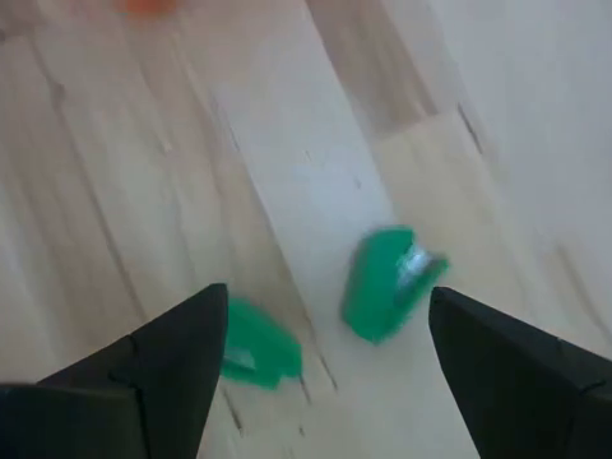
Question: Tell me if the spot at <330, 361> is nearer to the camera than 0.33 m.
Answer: Yes.

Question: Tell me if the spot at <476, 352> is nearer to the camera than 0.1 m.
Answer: Yes.

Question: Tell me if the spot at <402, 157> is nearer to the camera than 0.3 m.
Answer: Yes.

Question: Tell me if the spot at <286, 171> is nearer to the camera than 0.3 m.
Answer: Yes.

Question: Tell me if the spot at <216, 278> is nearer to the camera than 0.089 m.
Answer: No.

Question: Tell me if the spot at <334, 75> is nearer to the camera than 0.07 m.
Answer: No.

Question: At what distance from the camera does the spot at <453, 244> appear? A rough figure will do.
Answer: Roughly 0.15 m.

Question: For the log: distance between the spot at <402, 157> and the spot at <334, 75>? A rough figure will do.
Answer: Roughly 0.04 m.

